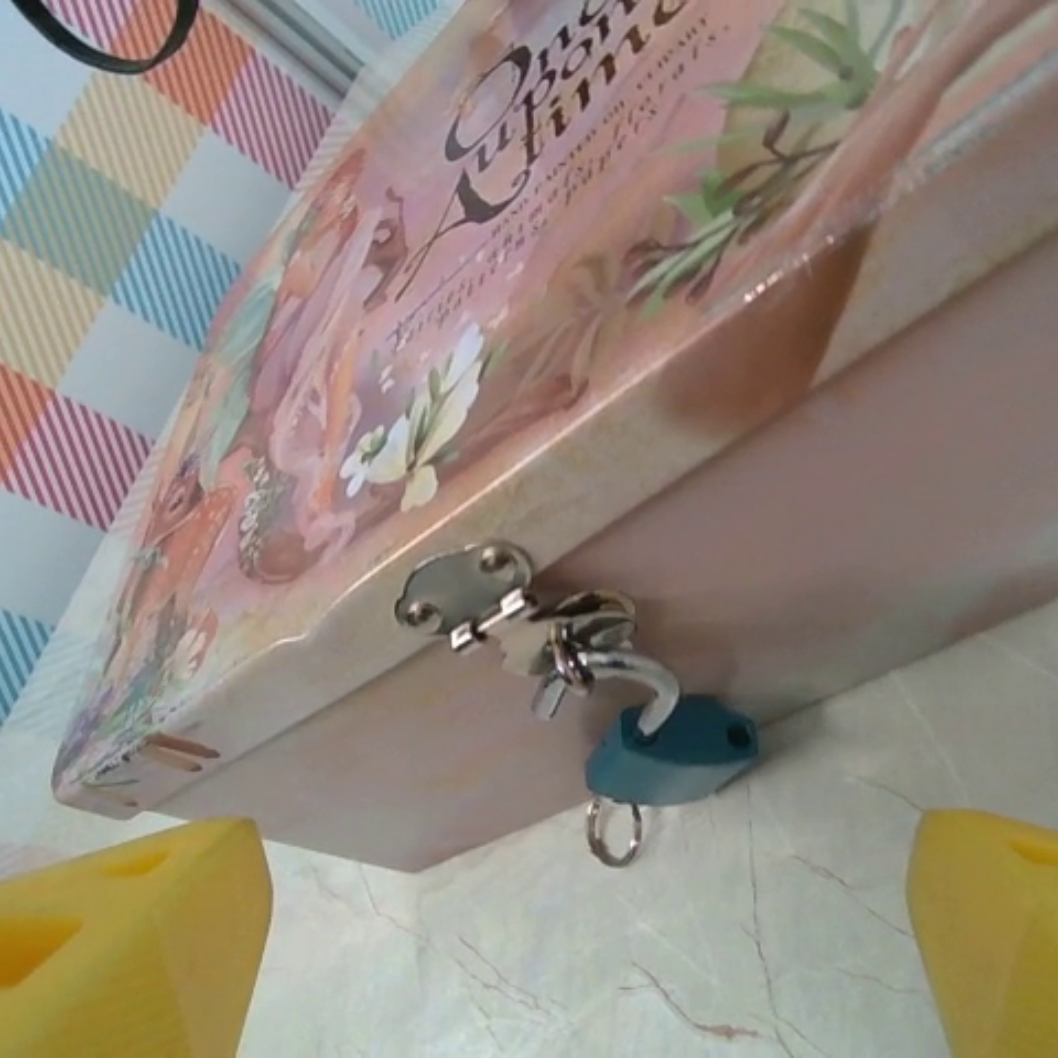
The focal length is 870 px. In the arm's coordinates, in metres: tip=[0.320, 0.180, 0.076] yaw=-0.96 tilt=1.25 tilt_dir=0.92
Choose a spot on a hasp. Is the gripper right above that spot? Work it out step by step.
Hasp: pixel (468, 591)
Where the gripper would land: (890, 963)
Error right in the picture ≈ -0.018 m
Error up in the picture ≈ 0.041 m
Picture right, in the arm's axes = (cos(yaw), sin(yaw)) = (cos(-0.96), sin(-0.96)) = (0.574, -0.819)
Picture up, in the arm's axes = (-sin(yaw), cos(yaw)) = (0.819, 0.574)
Move = error right × picture right + error up × picture up = -0.018 × (0.574, -0.819) + 0.041 × (0.819, 0.574) = (0.023, 0.038) m
New position = tip + move = (0.320, 0.180) + (0.023, 0.038) = (0.343, 0.218) m
Length of the move = √(0.023² + 0.038²) = 0.044 m
Lined up (within 0.02 m)? 0.044 ≥ 0.02, so no
